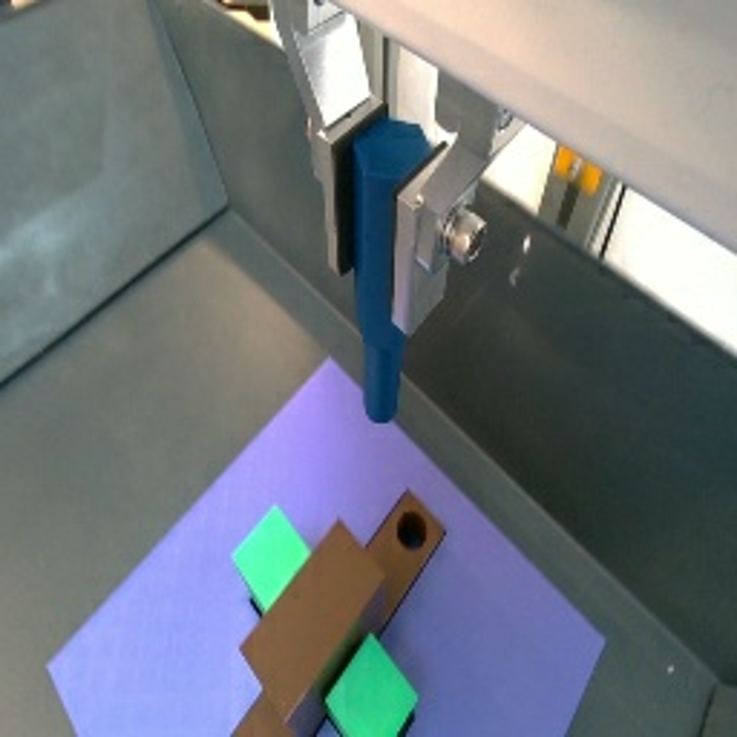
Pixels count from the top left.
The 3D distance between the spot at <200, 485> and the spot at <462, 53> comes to 342 millimeters.
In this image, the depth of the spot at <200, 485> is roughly 363 millimeters.
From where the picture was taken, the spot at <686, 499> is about 275 millimeters away.
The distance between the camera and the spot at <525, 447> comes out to 346 millimeters.
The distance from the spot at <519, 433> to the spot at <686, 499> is 109 millimeters.
